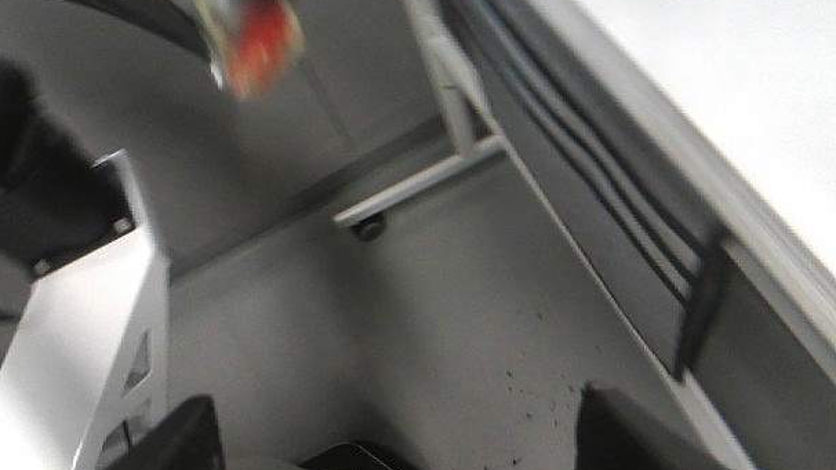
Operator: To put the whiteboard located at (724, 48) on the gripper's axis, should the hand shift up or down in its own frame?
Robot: up
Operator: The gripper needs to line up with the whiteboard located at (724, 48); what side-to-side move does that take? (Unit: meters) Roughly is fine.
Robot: 0.15 meters to the right
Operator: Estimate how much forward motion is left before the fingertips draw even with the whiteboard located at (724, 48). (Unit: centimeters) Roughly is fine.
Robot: 21 centimeters
